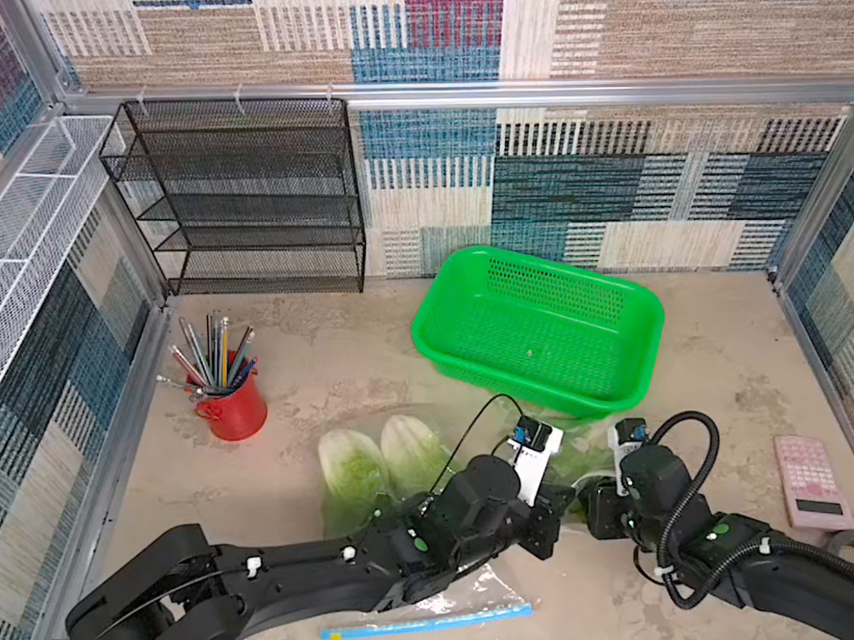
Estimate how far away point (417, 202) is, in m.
1.135
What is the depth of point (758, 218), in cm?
117.4
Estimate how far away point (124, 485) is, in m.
0.984
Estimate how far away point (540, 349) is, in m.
1.117
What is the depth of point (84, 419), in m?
1.019
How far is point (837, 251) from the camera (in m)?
1.099
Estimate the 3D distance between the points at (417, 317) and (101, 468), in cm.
56.0
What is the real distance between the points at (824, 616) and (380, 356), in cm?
74.8
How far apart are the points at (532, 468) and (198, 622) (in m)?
0.365
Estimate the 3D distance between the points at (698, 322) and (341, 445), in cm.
66.8
